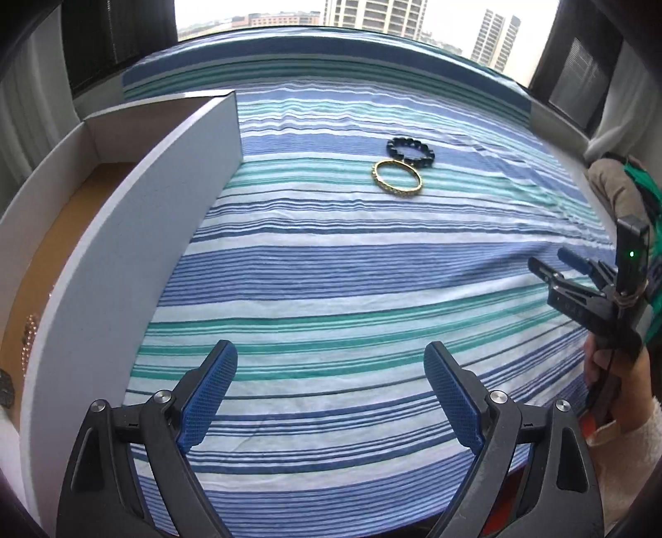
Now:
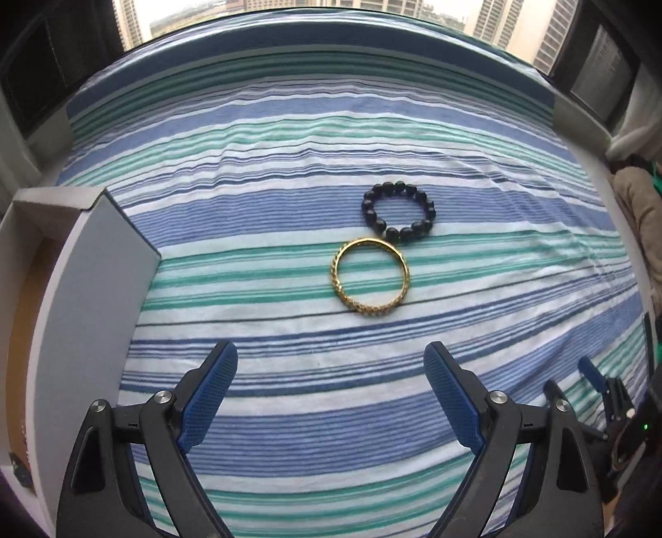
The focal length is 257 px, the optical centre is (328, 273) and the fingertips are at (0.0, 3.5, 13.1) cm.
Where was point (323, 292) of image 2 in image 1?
[368, 183]
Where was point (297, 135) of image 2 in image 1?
[337, 110]
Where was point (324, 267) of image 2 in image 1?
[367, 171]
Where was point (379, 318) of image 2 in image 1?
[406, 199]
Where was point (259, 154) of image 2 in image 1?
[311, 117]
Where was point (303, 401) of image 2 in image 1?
[361, 237]
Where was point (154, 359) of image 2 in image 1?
[236, 213]
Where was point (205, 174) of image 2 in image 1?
[272, 123]
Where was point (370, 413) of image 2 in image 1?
[411, 249]
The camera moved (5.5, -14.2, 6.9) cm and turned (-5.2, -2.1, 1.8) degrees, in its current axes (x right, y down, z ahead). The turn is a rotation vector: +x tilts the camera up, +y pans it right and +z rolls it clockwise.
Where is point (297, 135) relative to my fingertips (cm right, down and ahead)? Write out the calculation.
Same point in image 1: (337, 110)
Lens distortion: too large to triangulate
Depth ≈ 27.6 cm
Right of the camera ≈ -3.8 cm
Down from the camera ≈ -16.7 cm
Offset = (right, down, depth) - fingertips = (-3.8, -16.7, 27.6) - (0.0, 3.5, 13.1) = (-3.8, -20.2, 14.5) cm
Would closing now pinch that exact spot? no
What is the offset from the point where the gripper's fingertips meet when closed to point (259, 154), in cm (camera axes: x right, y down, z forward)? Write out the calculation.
Same point in image 1: (311, 117)
Lens distortion: too large to triangulate
Depth ≈ 25.9 cm
Right of the camera ≈ -7.8 cm
Down from the camera ≈ -13.4 cm
Offset = (right, down, depth) - fingertips = (-7.8, -13.4, 25.9) - (0.0, 3.5, 13.1) = (-7.8, -16.9, 12.8) cm
Would closing now pinch that exact spot? no
